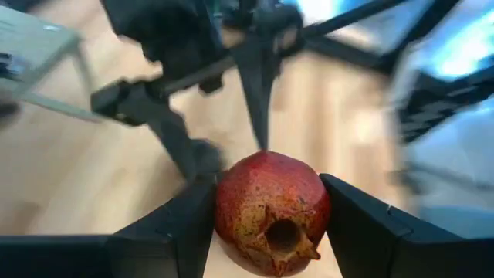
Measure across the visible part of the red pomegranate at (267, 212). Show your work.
Physical span: about 4.0 cm
Endpoints: (216, 201), (326, 226)
Span in pixels = sqrt((326 - 216)^2 + (226 - 201)^2) = 113 px
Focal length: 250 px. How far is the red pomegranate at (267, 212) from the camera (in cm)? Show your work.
Depth = focal length * physical span / span in pixels = 250 * 4.0 / 113 = 8.8 cm
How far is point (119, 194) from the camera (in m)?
0.319
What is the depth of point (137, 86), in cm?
20.6
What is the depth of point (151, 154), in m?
0.360
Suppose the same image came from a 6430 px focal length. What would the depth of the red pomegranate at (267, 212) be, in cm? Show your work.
Depth = focal length * physical span / span in pixels = 6430 * 4.0 / 113 = 227.6 cm
